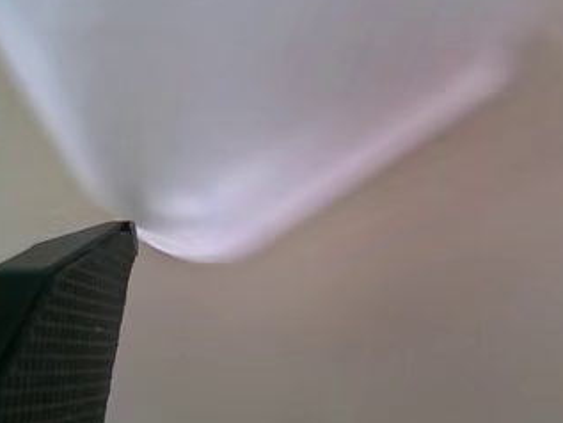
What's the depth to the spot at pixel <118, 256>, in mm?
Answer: About 95 mm.
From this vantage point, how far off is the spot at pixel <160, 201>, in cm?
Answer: About 10.3 cm.
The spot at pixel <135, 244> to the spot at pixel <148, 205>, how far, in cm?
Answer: About 0.6 cm.
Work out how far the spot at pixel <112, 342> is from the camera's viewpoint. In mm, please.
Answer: About 93 mm.
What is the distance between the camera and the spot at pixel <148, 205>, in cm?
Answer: About 10.3 cm.
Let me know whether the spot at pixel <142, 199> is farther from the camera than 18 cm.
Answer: Nope.
